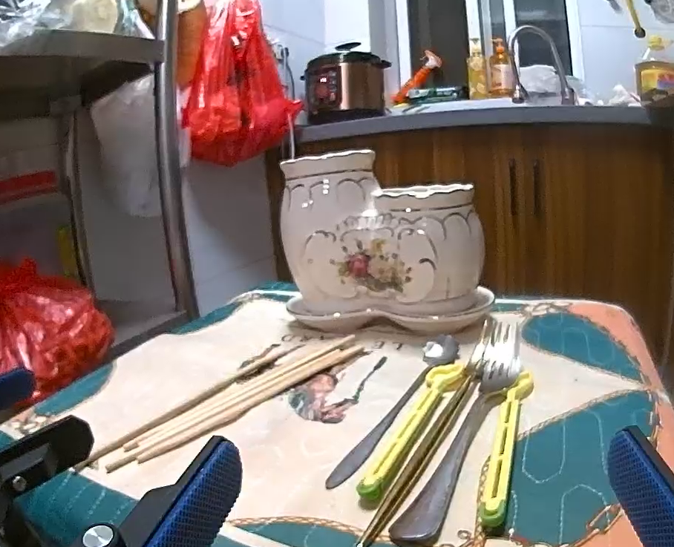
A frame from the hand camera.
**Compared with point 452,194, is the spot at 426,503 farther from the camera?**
No.

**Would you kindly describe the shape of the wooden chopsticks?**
They are long, thin and straight sticks.

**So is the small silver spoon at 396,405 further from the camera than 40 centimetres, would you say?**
No.

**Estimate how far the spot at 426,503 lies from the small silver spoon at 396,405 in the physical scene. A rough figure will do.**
9 centimetres.

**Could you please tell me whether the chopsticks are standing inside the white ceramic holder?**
No, the chopsticks are lying on the table.

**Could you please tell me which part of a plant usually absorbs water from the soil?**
The roots.

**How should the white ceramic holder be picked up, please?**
Gently and with a firm grip, as it may break.

